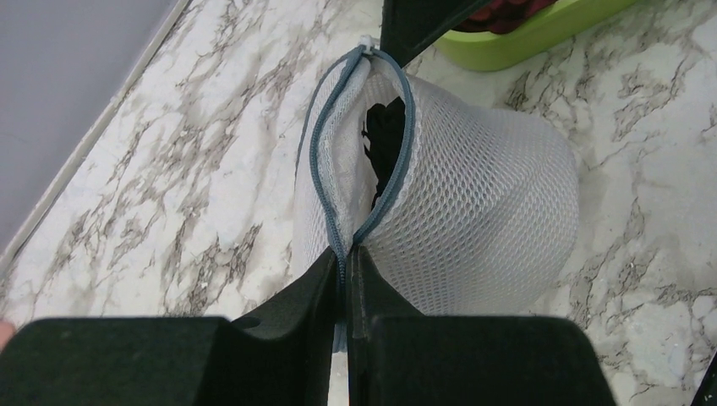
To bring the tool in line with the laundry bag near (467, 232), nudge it right.
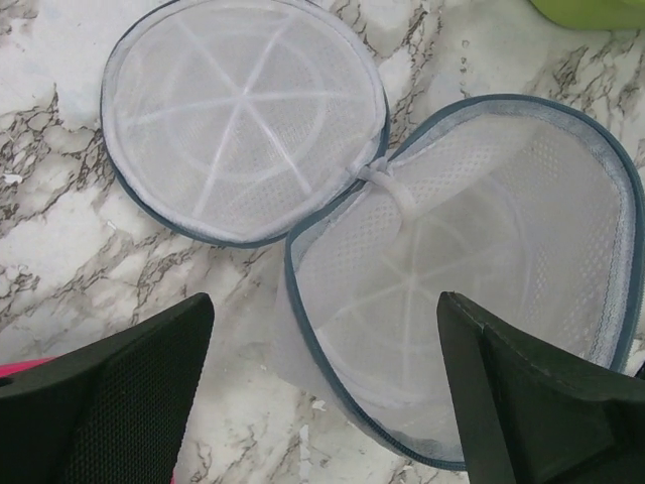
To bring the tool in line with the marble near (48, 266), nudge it left.
